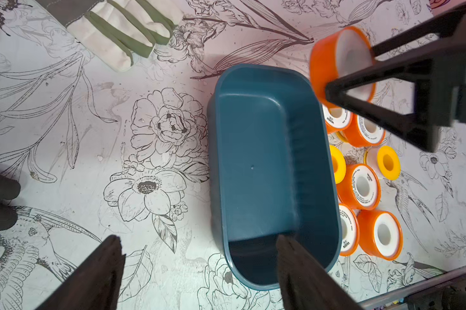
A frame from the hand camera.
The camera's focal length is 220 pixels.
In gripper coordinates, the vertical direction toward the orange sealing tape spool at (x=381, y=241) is down.
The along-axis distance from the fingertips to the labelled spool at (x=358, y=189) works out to 22.7 cm.
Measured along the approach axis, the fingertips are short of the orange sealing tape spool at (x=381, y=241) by 17.9 cm.
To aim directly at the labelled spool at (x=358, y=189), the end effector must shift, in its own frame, down.
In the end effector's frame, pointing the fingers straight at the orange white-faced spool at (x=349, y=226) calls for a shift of 23.3 cm to the right and 19.7 cm down.
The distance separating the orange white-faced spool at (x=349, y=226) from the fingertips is 35.0 cm.
